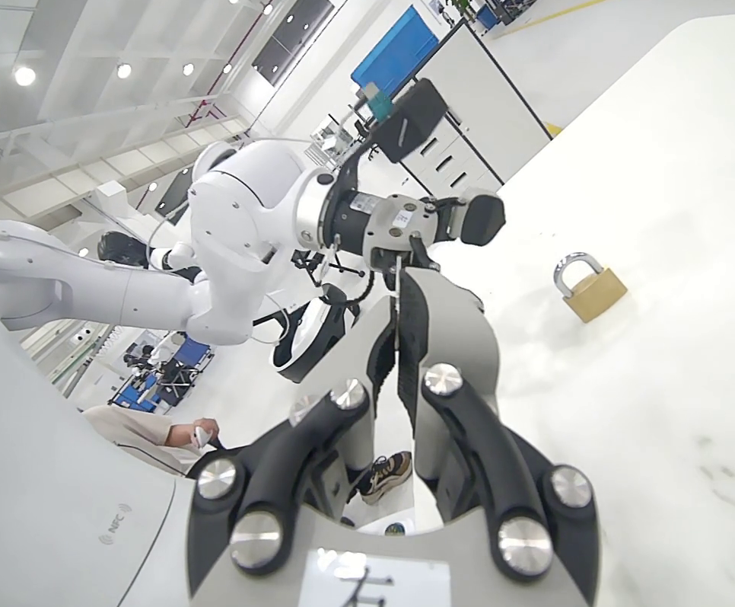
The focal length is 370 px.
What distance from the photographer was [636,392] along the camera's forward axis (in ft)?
0.792

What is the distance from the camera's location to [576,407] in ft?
0.892

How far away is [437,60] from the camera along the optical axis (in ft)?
5.846

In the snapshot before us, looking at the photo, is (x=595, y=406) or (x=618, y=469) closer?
(x=618, y=469)

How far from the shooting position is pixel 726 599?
0.483 ft

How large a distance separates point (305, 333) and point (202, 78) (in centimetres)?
512.7

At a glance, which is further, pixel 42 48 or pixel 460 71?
pixel 42 48

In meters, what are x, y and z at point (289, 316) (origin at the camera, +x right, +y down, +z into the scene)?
(-0.509, 0.077, 2.519)

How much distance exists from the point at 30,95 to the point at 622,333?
178.82 inches

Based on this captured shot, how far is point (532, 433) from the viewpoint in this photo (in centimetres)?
28.9

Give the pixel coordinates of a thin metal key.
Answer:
(396, 292)

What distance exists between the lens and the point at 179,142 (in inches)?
205.78

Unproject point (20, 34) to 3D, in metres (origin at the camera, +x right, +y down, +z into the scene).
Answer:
(-2.666, -2.041, 2.481)

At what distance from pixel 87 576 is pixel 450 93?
2.170m

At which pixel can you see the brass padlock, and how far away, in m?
(588, 289), 0.293 m

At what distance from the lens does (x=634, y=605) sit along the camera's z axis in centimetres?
17.5

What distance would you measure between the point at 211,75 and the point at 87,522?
6.517 metres

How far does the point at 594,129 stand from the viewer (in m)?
0.478

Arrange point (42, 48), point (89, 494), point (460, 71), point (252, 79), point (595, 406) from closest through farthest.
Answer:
point (595, 406)
point (89, 494)
point (460, 71)
point (42, 48)
point (252, 79)
